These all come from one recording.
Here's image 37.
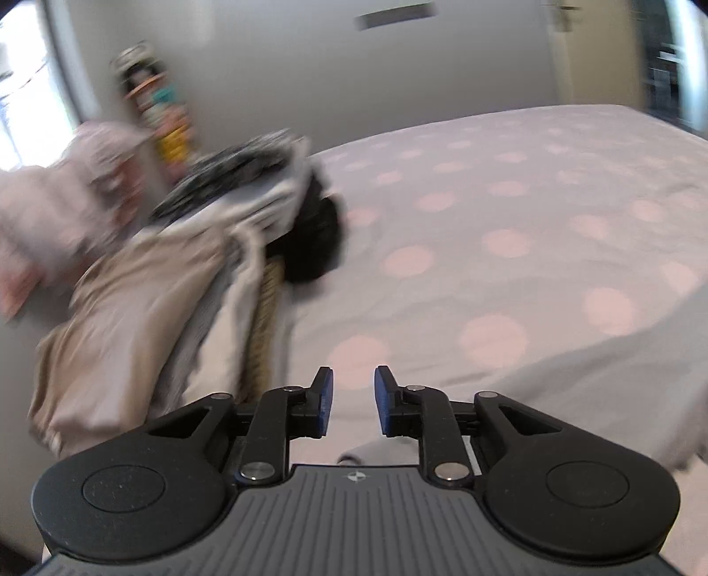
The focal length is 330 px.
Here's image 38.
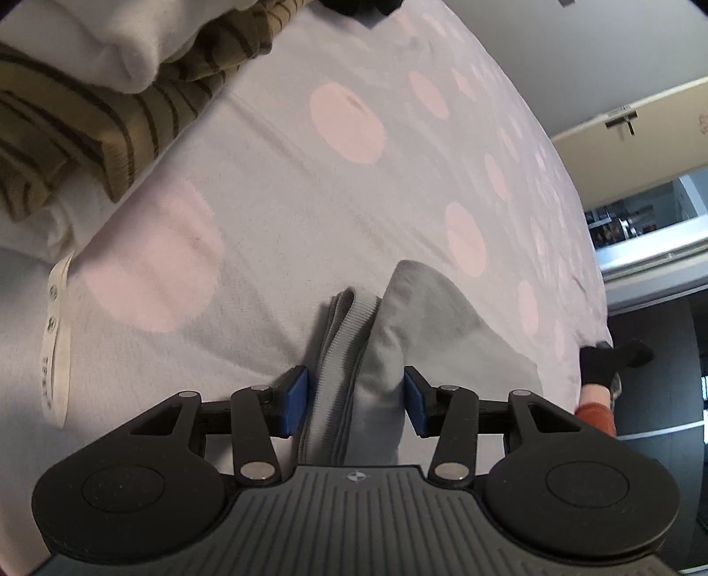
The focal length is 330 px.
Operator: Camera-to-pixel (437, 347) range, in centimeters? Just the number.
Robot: 18.7
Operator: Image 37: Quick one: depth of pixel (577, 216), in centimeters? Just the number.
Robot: 44.5
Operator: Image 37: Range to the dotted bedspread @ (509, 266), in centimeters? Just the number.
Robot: 40.9
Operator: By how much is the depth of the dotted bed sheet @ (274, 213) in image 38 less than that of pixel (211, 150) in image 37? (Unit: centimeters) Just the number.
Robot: 161.3
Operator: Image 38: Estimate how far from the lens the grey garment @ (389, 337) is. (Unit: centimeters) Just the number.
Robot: 15.0
